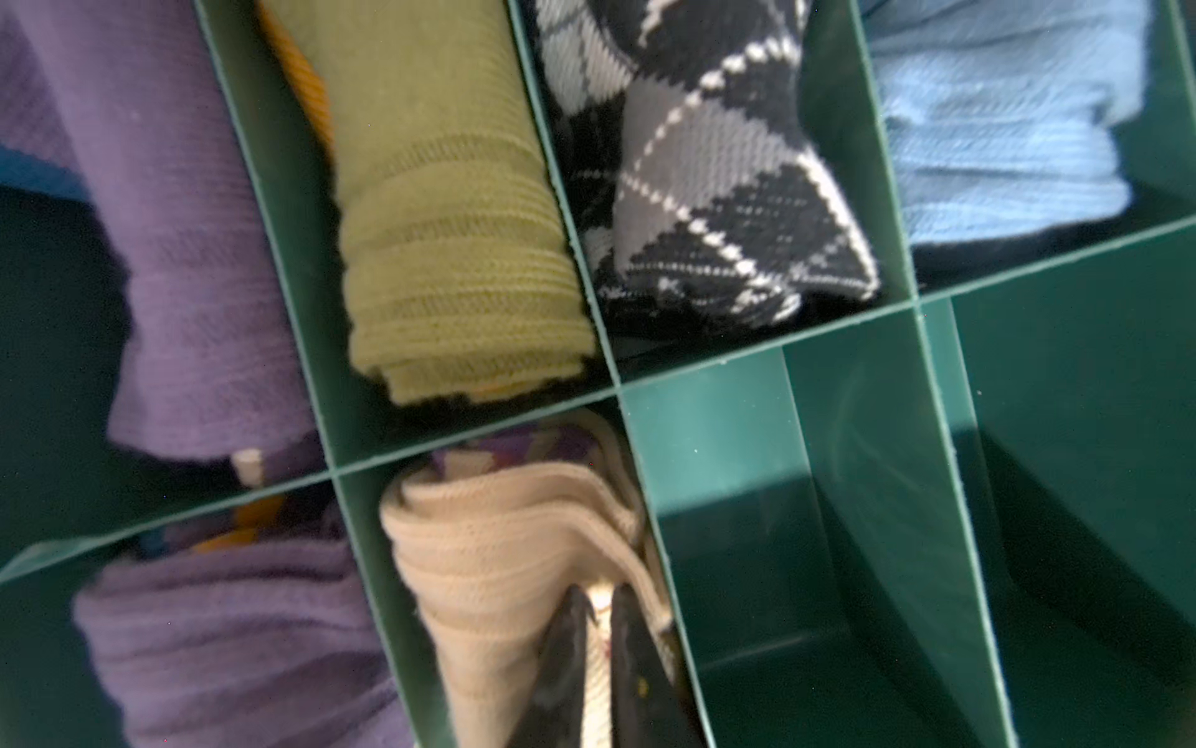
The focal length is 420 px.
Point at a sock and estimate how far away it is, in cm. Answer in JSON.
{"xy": [463, 294], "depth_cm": 6.7}
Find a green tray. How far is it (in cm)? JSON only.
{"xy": [919, 474], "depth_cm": 8.8}
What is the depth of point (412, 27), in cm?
6.9
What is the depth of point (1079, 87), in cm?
7.0
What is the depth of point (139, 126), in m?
0.069
